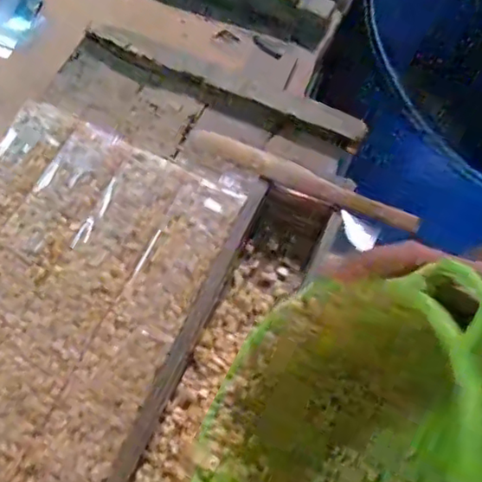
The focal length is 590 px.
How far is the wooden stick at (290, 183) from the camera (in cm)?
56.2
